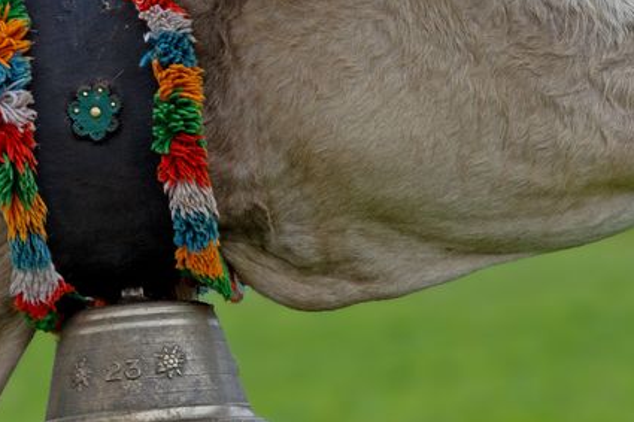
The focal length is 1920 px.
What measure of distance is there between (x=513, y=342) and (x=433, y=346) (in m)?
1.34

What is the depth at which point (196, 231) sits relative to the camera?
8.01 feet

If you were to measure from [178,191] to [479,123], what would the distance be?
1.57 feet

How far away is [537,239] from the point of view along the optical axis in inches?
107

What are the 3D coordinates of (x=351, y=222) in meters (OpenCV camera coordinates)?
(0.05, 0.02, 2.64)

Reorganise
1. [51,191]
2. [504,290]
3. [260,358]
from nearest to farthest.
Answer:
[51,191], [260,358], [504,290]

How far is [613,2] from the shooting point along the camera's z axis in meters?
2.74

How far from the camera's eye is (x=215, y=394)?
2.57 m

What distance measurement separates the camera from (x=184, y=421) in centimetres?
254

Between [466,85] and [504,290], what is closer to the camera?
[466,85]

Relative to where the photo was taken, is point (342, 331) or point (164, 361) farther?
point (342, 331)

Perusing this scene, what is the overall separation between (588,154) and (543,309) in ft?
112

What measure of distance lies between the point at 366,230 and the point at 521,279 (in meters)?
43.2

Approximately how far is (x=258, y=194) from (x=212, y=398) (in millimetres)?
278

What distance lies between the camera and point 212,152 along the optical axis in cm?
254

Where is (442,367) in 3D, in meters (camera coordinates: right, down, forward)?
(1.88, 2.35, 28.90)

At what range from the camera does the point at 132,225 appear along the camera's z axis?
2.42 m

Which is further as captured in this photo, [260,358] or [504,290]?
[504,290]

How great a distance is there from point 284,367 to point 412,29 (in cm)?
2766

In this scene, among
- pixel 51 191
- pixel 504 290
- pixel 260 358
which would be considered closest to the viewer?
pixel 51 191

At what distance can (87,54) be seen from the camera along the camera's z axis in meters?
2.42

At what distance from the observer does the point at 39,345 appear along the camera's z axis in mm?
28142

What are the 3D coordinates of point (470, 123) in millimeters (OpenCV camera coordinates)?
(213, -122, 2650)
